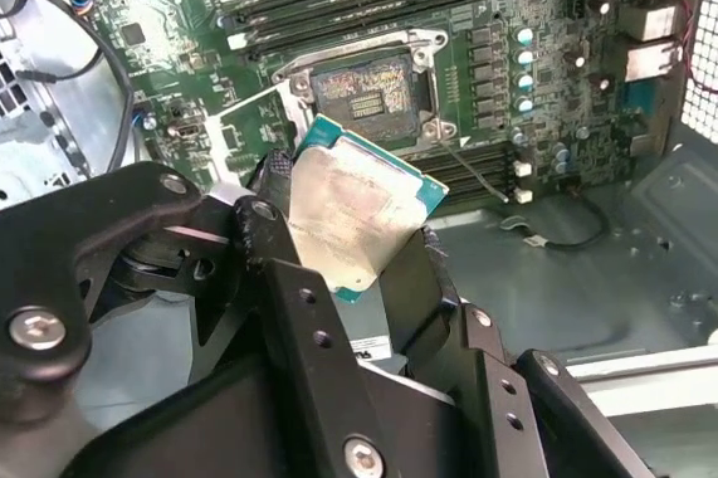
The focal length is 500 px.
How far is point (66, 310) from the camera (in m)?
0.065
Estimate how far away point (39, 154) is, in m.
0.237
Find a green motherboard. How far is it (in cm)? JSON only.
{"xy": [493, 55], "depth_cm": 28.4}
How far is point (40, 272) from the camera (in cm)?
6.8
